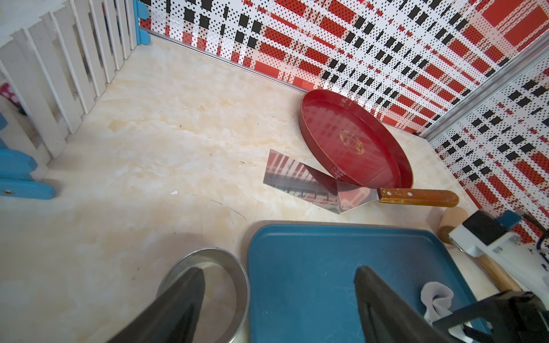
> How far is it, along the gripper's heading, from the fingertips to the small steel cup at (239,293)?
Estimated 0.048 metres.
> What's the sideways correction so the jaws line up with the small steel cup at (239,293)?
My estimate is 0.035 metres to the left.
> lateral offset of the cleaver at (303,181) from the gripper fingers?
From here, 0.043 metres to the right.
